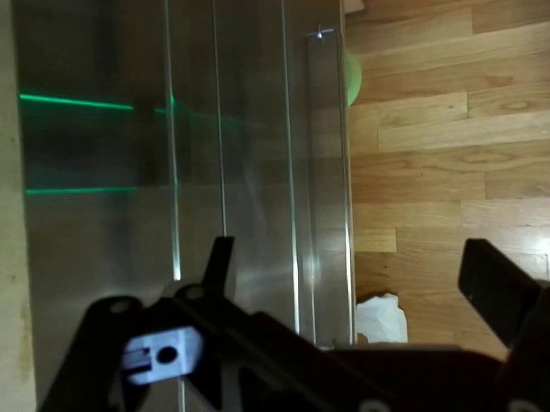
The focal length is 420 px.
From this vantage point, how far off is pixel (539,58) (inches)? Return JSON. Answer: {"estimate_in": 33.8}
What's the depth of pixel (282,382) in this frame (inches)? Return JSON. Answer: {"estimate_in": 3.1}
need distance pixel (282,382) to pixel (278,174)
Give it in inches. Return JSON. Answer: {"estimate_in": 14.4}
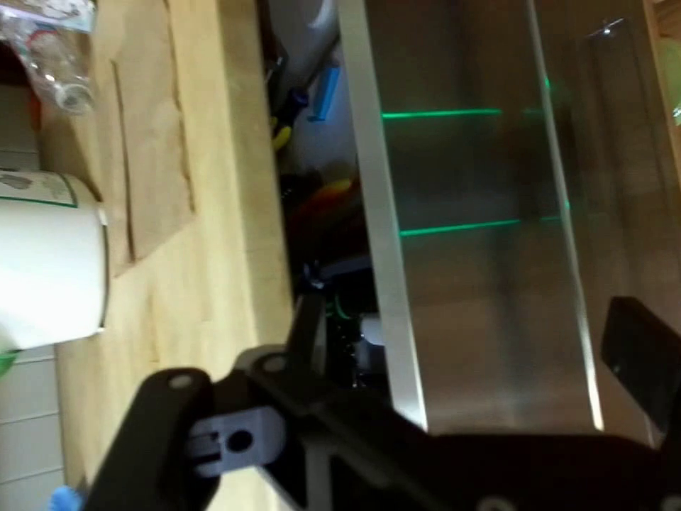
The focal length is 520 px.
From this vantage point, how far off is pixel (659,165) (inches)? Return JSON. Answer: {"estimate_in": 24.5}
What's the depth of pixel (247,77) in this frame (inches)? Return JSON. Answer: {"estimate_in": 11.0}
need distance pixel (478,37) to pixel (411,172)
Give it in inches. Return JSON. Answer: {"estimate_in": 6.5}
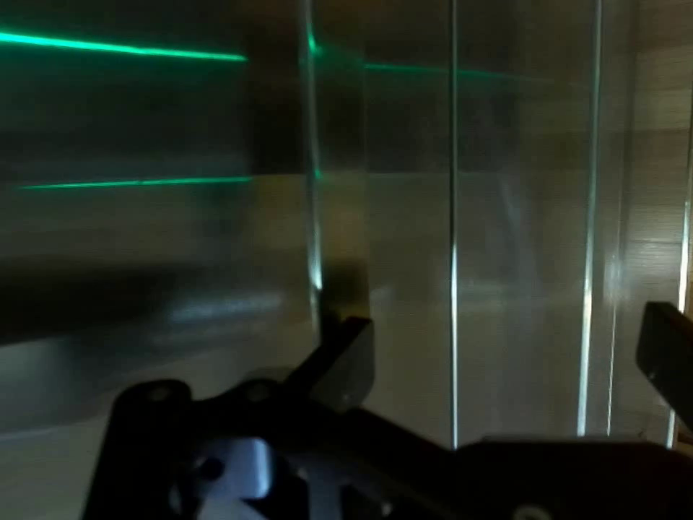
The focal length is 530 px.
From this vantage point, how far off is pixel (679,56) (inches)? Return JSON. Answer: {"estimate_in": 17.0}
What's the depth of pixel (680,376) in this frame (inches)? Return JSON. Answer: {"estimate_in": 5.1}
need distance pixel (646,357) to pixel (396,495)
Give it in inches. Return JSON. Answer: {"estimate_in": 4.1}
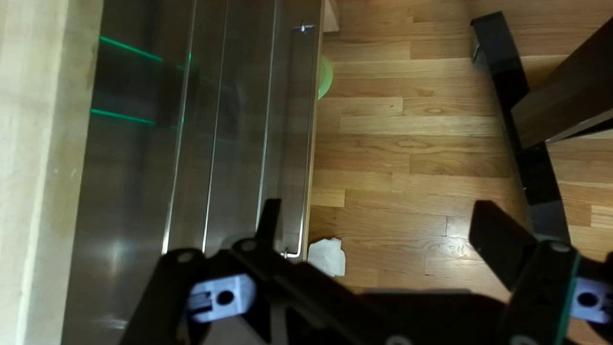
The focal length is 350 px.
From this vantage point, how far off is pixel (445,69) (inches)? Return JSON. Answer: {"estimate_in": 40.9}
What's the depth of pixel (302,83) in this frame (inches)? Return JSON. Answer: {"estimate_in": 29.6}
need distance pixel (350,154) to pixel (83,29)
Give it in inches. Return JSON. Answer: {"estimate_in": 35.9}
